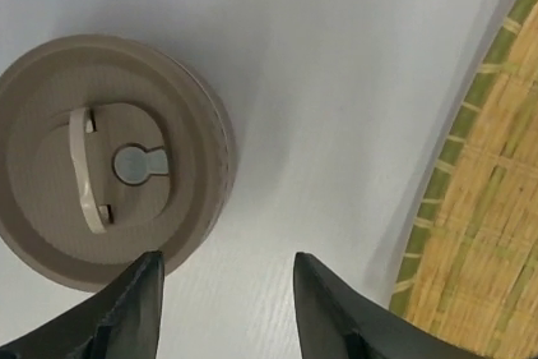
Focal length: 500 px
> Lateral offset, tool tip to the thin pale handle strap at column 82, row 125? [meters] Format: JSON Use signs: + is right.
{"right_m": -0.06}
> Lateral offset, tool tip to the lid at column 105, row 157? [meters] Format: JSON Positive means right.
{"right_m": -0.05}
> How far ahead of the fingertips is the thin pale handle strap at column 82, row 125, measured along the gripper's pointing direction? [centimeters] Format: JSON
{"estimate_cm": 8}
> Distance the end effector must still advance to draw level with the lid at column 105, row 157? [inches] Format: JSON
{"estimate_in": 3}
